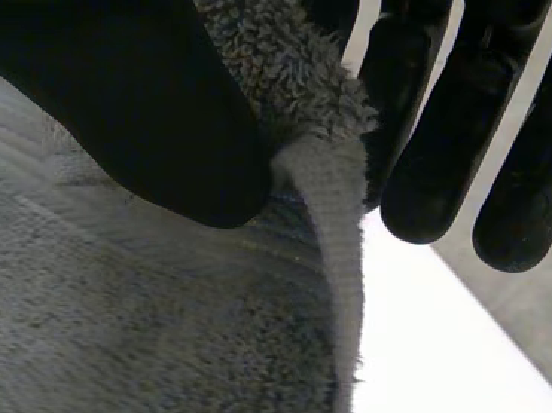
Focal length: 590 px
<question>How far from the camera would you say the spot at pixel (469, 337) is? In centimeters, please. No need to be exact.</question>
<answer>50 centimeters</answer>
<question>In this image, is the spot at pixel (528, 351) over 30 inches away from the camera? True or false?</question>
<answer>false</answer>
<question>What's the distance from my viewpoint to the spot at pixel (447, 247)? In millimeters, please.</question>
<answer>618 millimeters</answer>
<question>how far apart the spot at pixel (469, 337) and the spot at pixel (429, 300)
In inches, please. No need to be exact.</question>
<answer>2 inches</answer>
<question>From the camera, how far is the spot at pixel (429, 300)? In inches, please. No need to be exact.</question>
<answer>21 inches</answer>
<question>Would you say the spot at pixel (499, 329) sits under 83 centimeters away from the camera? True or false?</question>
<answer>true</answer>
